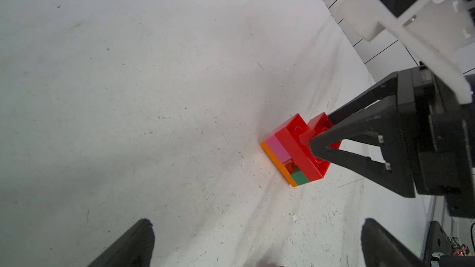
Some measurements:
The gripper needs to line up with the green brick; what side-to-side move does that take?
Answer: right: 4.9 cm
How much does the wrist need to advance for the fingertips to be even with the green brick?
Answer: 11.2 cm
